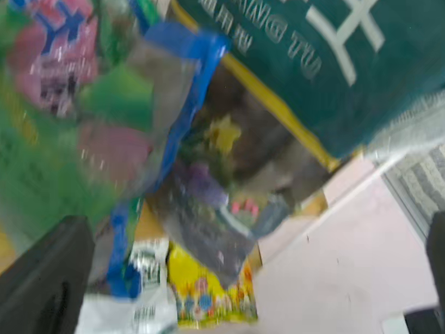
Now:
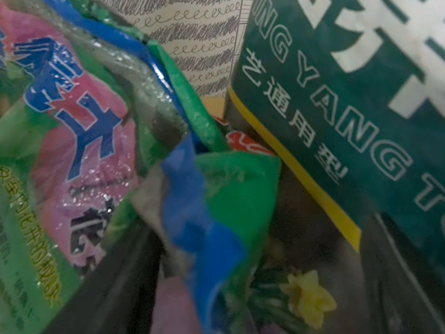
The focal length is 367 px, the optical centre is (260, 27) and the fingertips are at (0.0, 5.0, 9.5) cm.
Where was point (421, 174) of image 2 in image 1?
[291, 34]
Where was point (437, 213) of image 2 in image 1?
[299, 55]
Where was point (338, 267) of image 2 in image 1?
[244, 108]
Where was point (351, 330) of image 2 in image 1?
[251, 146]
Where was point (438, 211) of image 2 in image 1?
[299, 54]
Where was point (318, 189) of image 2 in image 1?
[234, 60]
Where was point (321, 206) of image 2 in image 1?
[235, 73]
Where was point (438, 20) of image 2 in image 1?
out of view
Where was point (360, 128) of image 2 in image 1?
[260, 10]
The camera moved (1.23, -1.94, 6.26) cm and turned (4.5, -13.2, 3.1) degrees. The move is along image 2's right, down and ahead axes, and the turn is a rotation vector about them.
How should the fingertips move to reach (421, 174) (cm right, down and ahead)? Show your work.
In image 1: (291, 34)
Lens distortion: small
Without the rotation = (291, 34) rotated by (-4.5, 13.2, -3.1) degrees = (381, 60)
Disparity in y = 60 - 174 = -114 px
Pixels from centre = 60 - 27 = 33 px
Depth = (focal length * move down - pixels from centre * move ahead) / disparity = (367 * (-1.94) - 33 * 6.26) / (-114) = (-711.98 - 206.58) / (-114) = -918.56 / (-114) = 8.1 cm
Right of the camera ~ 3.5 cm
Down from the camera ~ 3.0 cm
From the fingertips = (right, down, depth) - fingertips = (3.5, 3.0, 8.1) - (0.0, 5.0, 9.5) = (3.5, -2.0, -1.4) cm
Is that point where the fingertips would close? no
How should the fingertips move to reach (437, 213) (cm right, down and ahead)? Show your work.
In image 1: (299, 55)
Lens distortion: small
Without the rotation = (299, 55) rotated by (-4.5, 13.2, -3.1) degrees = (391, 82)
Disparity in y = 82 - 213 = -131 px
Pixels from centre = 82 - 27 = 55 px
Depth = (focal length * move down - pixels from centre * move ahead) / disparity = (367 * (-1.94) - 55 * 6.26) / (-131) = (-711.98 - 344.3) / (-131) = -1056.28 / (-131) = 8.1 cm
Right of the camera ~ 3.9 cm
Down from the camera ~ 3.8 cm
From the fingertips = (right, down, depth) - fingertips = (3.9, 3.8, 8.1) - (0.0, 5.0, 9.5) = (3.9, -1.2, -1.4) cm
Is that point where the fingertips would close? maybe
